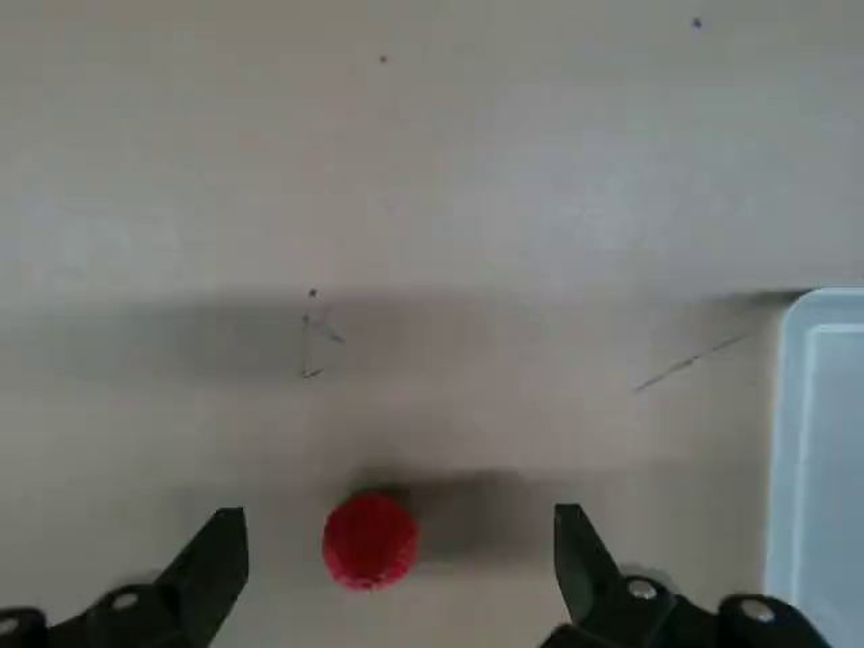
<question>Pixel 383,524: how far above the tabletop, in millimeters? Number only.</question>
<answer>18</answer>
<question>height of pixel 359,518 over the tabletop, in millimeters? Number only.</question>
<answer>18</answer>
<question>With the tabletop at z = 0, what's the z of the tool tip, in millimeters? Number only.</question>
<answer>33</answer>
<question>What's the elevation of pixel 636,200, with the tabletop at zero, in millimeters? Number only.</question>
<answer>0</answer>
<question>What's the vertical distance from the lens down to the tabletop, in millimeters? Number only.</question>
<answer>183</answer>
